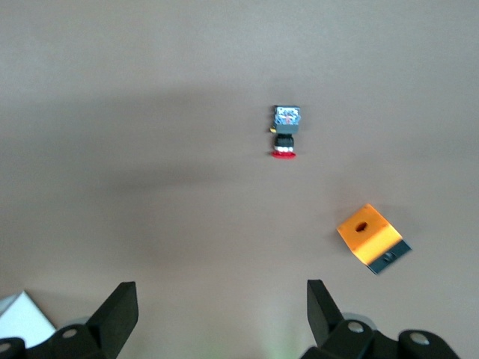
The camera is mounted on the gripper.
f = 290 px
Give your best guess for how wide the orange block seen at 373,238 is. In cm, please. 9.4cm
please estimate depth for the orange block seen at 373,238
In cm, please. 43.7cm
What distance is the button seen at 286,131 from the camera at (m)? 0.423m
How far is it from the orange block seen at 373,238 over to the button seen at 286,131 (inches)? 8.2in
